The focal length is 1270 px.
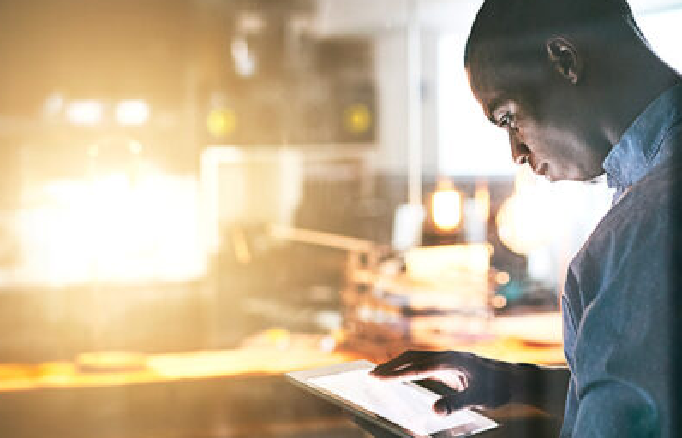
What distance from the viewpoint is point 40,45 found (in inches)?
119

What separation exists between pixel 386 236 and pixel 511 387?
0.97 metres

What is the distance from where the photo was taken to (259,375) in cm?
263

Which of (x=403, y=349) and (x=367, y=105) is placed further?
(x=367, y=105)

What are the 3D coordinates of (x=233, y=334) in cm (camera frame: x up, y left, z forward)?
(-23, 22, 258)

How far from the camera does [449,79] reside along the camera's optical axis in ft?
6.06

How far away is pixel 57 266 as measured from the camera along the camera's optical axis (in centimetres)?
261

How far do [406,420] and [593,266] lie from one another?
0.97 feet

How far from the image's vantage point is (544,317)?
2.07 metres

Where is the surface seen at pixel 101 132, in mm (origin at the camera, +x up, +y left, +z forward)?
(191, 529, 2849)

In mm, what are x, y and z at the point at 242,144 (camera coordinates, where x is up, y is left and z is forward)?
(158, 209, 2716)

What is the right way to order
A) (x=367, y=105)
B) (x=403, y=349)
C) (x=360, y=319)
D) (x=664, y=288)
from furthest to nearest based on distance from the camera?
(x=367, y=105) > (x=360, y=319) > (x=403, y=349) > (x=664, y=288)

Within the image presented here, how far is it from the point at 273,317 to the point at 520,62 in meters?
1.17

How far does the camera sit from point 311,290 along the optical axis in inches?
93.8

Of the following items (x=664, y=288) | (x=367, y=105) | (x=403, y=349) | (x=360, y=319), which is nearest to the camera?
(x=664, y=288)

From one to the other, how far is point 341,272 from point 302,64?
0.48 meters

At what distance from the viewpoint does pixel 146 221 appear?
8.56ft

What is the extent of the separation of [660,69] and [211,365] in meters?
1.54

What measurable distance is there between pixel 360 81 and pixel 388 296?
568 millimetres

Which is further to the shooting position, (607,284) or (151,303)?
(151,303)

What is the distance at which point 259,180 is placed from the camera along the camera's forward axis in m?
2.53

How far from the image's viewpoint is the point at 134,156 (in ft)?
9.06

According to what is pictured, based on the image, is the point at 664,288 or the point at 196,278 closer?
the point at 664,288
